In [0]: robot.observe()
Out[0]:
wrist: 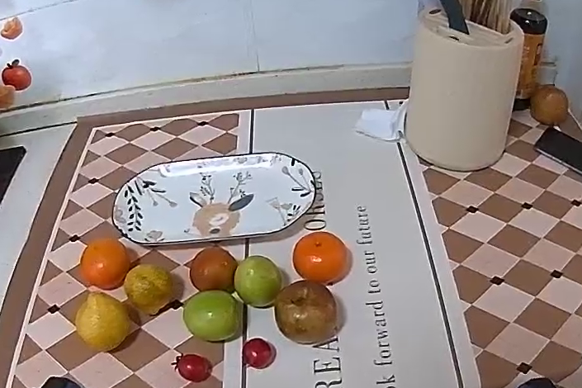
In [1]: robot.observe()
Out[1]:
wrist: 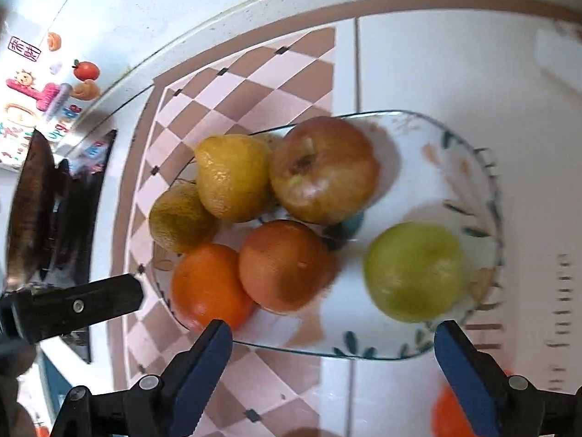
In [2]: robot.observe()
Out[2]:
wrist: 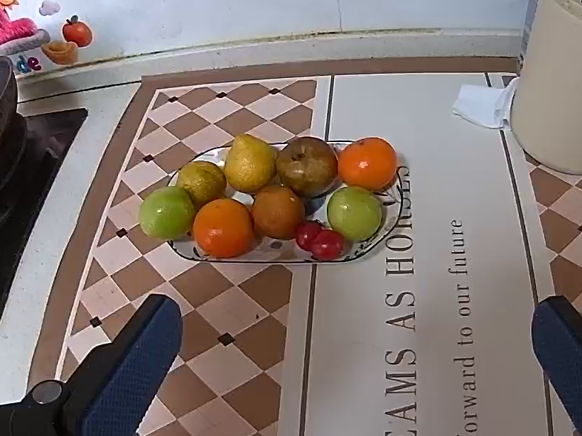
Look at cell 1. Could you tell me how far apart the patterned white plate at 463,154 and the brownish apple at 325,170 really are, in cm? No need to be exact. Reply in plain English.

Approximately 9 centimetres.

